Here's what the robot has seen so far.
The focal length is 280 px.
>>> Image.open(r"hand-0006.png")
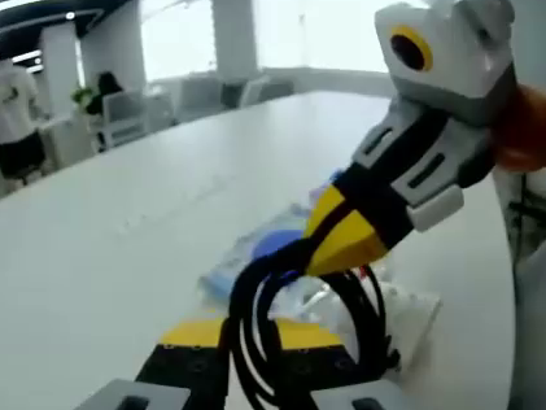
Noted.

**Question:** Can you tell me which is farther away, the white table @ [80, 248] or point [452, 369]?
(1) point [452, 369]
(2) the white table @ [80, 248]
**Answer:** 2

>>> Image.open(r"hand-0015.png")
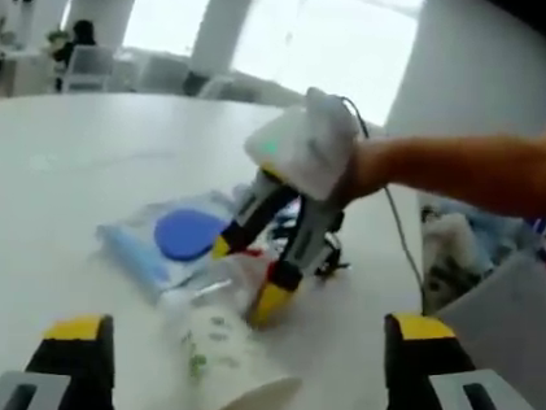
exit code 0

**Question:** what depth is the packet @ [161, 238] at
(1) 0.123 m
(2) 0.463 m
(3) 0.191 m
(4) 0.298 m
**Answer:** 4

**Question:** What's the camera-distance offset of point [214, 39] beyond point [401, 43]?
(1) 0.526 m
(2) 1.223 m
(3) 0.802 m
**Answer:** 3

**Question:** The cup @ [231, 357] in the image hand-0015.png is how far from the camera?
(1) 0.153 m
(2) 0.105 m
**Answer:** 1

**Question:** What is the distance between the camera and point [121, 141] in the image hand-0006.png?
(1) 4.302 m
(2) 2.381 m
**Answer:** 2

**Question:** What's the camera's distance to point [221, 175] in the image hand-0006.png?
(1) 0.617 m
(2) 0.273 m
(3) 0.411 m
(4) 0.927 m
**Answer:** 1

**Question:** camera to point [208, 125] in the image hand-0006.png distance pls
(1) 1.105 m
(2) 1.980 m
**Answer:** 1

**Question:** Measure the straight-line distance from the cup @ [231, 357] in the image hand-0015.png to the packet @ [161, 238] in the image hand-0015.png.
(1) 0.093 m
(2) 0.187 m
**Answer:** 2

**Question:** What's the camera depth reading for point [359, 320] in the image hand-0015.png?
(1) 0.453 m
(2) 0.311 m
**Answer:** 2

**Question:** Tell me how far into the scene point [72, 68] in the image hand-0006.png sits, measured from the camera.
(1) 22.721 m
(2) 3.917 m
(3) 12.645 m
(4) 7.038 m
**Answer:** 2

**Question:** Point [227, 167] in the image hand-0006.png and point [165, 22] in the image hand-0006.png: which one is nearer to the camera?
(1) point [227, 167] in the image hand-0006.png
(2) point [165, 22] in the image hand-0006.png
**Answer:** 1

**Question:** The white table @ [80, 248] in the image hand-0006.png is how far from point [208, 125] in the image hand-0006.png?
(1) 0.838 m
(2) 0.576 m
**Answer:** 1

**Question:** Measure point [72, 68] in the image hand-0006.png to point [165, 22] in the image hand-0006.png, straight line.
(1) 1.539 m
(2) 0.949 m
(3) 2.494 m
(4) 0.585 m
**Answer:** 3

